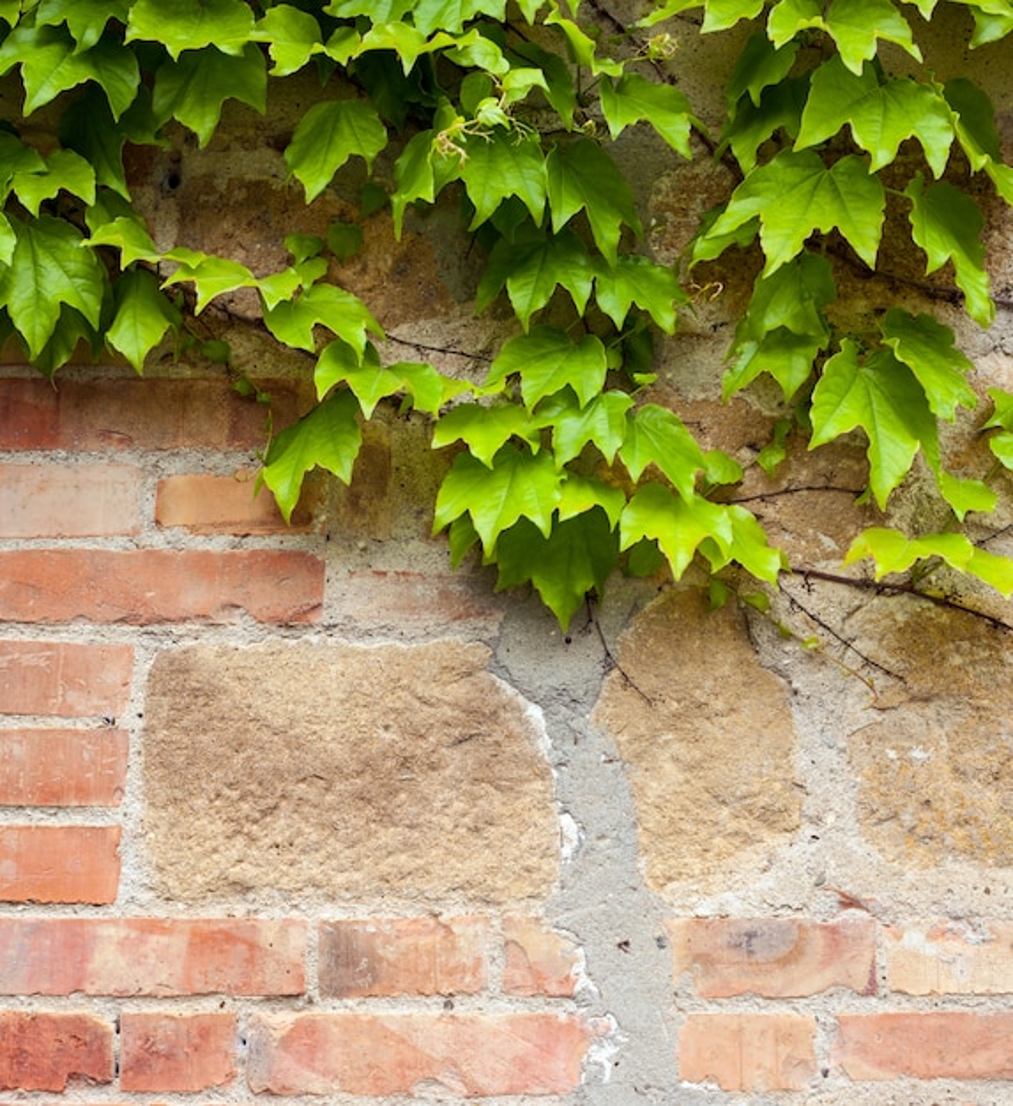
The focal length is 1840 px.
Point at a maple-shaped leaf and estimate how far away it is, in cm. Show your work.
Position in the image: (807, 205)
Edge pixels: (718, 216), (884, 202)
Span in pixels = √((884 - 718)² + (216 - 202)²) = 167 px
Real span ≈ 11.5 cm
Distance from the camera = focal length · real span / span in pixels = 1840 · 11.5 / 167 = 126.7 cm
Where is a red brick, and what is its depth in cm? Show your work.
Position in the image: (418, 1055)
Edge pixels: (251, 1055), (584, 1052)
Span in pixels = √((584 - 251)² + (1055 - 1052)²) = 333 px
Real span ≈ 23.4 cm
Distance from the camera = focal length · real span / span in pixels = 1840 · 23.4 / 333 = 129.3 cm
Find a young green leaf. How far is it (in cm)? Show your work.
Position in the image: (313, 449)
Edge pixels: (273, 492), (357, 401)
Span in pixels = √((357 - 273)² + (492 - 401)²) = 124 px
Real span ≈ 8.7 cm
Distance from the camera = focal length · real span / span in pixels = 1840 · 8.7 / 124 = 129.1 cm
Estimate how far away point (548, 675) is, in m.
1.326
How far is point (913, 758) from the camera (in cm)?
132.0
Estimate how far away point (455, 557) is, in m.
1.310
